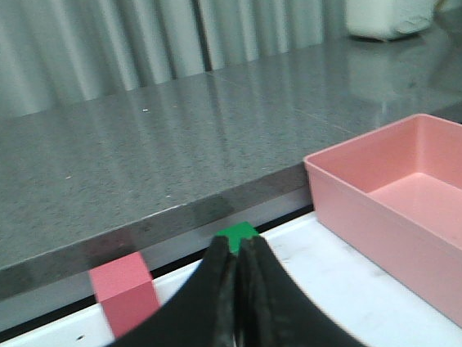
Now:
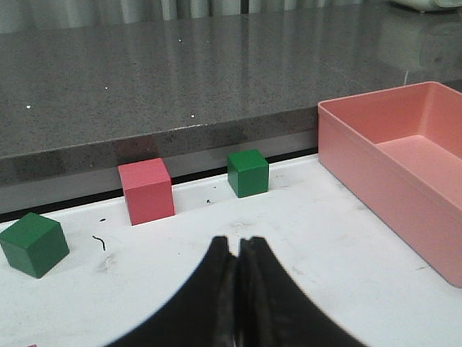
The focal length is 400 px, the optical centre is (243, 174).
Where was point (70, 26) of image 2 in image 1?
[28, 113]
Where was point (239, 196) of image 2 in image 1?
hidden
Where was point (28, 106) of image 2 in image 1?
out of view
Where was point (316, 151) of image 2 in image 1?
[313, 209]
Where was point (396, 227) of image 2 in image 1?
[423, 291]
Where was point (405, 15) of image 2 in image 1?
[370, 48]
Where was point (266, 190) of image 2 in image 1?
hidden
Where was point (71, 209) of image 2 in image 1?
[40, 330]
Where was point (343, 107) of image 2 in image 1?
[331, 159]
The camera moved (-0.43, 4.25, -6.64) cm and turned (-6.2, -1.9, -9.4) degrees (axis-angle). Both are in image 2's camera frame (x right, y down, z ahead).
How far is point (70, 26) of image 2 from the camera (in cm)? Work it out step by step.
Match in image 1: (28, 113)
Lens distortion: small
With the camera's turn undone = (28, 113) rotated by (6.2, 1.9, 9.4) degrees = (56, 35)
Shift in x = 56 - 70 = -14 px
Pixels from centre = 56 - 243 = -187 px
Depth = (focal length * move right - pixels from centre * move ahead) / shift = (400 * (-0.43) - (-187) * (-6.64)) / (-14) = (-172 - 1241.68) / (-14) = -1413.68 / (-14) = 101.0 cm
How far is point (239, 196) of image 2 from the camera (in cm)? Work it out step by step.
Match in image 1: hidden, so can't triangulate
Estimated depth ≈ 58.3 cm
